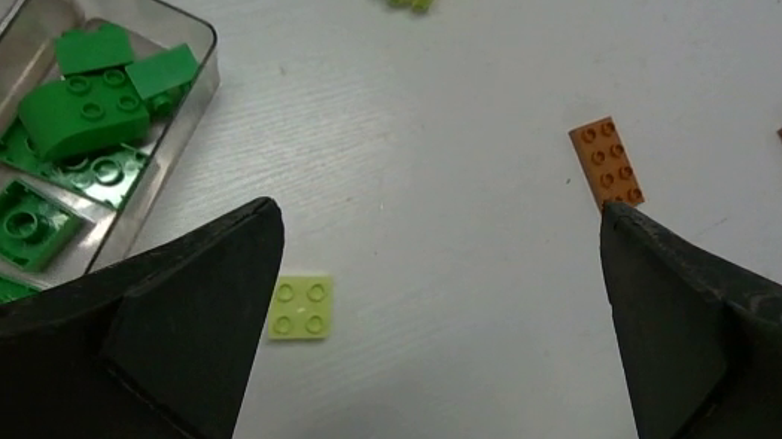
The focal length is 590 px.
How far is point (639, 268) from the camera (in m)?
0.115
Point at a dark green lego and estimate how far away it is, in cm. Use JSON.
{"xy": [85, 52], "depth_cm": 28.0}
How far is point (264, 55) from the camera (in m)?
0.343
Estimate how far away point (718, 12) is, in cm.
47.4
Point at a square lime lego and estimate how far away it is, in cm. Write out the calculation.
Pixel: (300, 313)
Edge pixels: (300, 277), (300, 338)
Apparent size = 338 - 277 = 61 px
Real size ~ 3.1 cm
Depth = focal length * real size / apparent size = 590 * 3.1 / 61 = 30.0 cm
